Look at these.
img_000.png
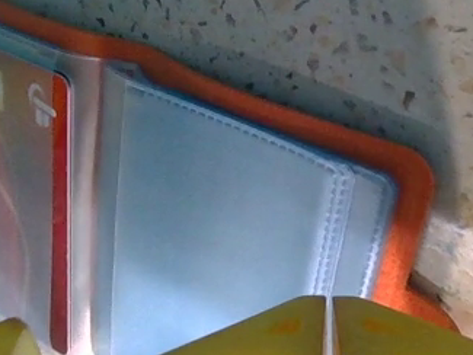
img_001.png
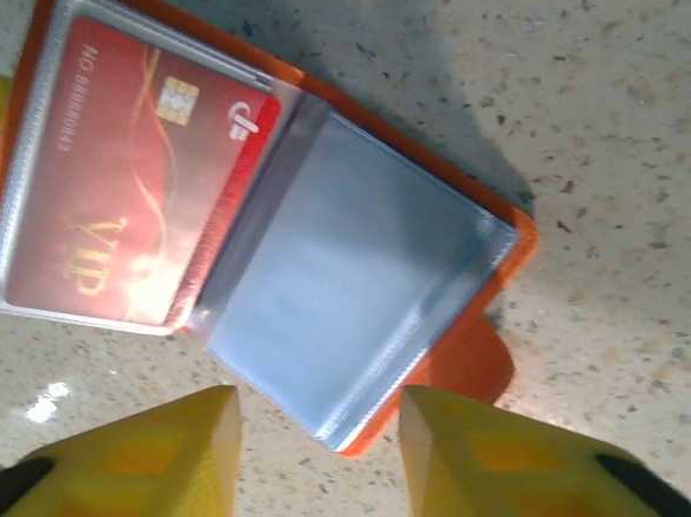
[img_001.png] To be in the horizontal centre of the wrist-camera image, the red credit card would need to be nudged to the right.
